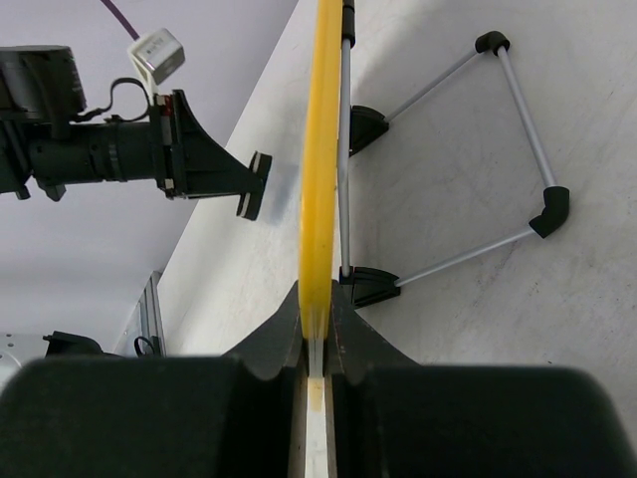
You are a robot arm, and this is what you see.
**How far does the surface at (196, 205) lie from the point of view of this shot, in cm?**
73.3 centimetres

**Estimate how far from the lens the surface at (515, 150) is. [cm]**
22.4 centimetres

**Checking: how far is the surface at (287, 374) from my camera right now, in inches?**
2.4 inches

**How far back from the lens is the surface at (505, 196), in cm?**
21.9 centimetres

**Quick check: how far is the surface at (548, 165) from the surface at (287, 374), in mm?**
200 millimetres

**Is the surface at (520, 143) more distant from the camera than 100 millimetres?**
yes

